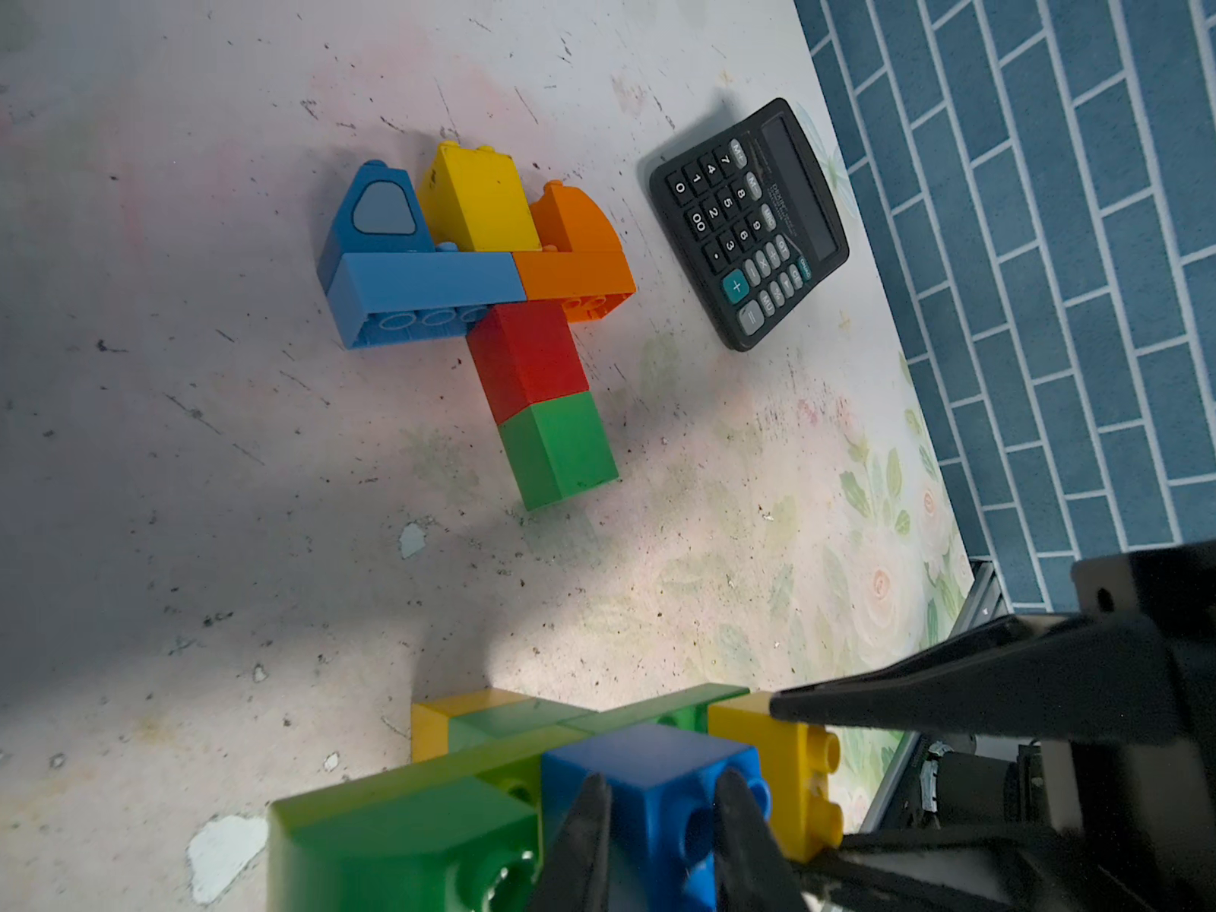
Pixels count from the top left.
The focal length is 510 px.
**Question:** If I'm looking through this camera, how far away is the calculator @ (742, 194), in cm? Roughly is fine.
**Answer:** Around 34 cm.

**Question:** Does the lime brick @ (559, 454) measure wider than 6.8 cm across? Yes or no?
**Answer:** No.

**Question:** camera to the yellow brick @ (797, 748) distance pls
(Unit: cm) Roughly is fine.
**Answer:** Looks like 13 cm.

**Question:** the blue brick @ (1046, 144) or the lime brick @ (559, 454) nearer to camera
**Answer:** I'd say the lime brick.

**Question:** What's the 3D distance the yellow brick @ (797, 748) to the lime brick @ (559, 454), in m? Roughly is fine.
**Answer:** About 0.13 m, straight-line.

